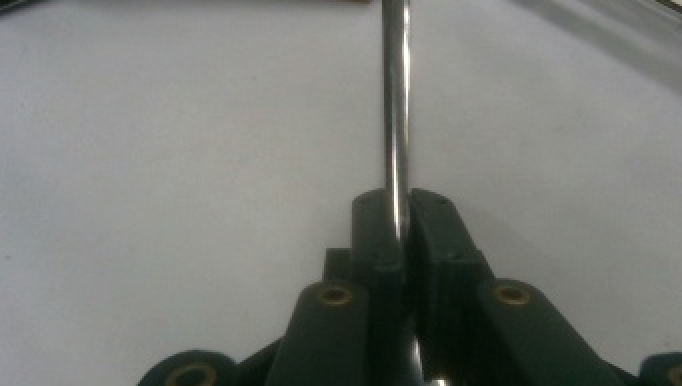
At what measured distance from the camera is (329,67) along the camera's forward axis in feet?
0.45

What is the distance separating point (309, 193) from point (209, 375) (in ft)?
0.23

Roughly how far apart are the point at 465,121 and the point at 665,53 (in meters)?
0.06

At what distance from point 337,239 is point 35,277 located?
8.5cm

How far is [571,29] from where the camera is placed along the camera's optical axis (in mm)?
132

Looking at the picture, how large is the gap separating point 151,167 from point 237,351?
0.198 feet

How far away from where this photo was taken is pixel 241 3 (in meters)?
0.15

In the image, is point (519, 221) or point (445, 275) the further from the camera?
point (519, 221)

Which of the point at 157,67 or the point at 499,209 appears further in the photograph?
the point at 157,67

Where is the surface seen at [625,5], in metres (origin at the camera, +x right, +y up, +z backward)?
(0.089, 0.059, -0.132)

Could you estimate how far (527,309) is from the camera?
65 mm

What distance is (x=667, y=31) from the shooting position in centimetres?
12.7

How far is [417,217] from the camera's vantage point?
0.09 meters

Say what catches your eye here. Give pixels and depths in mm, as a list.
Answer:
- thin metal rod (395, 75): 132 mm

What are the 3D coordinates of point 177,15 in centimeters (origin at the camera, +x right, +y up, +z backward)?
(-5.6, 6.1, -15.2)

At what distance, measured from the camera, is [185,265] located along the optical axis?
0.12 metres

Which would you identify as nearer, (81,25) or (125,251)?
(125,251)

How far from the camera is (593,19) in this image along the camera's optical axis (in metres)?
0.13
